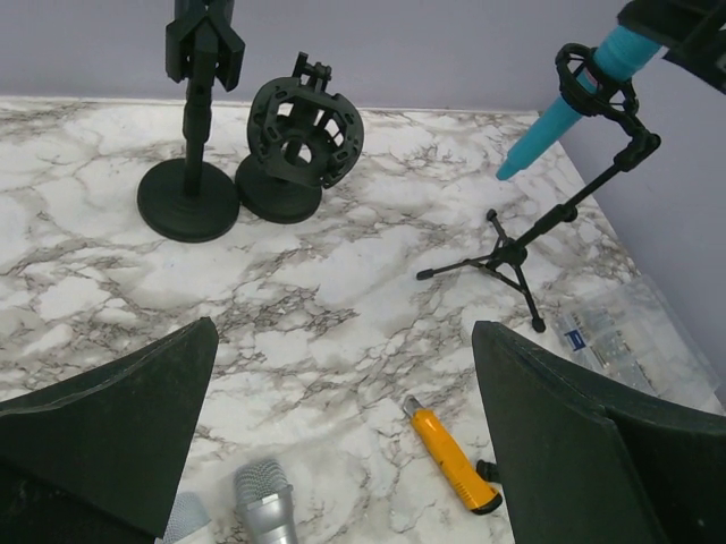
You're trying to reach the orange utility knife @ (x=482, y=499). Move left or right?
Right
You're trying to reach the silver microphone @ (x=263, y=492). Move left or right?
Left
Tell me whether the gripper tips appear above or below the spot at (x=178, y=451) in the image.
Above
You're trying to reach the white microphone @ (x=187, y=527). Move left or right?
Left
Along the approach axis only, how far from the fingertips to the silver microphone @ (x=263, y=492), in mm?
16 mm
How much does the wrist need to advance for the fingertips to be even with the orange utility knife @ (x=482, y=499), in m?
0.035 m
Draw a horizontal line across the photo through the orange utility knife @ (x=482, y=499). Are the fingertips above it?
Yes
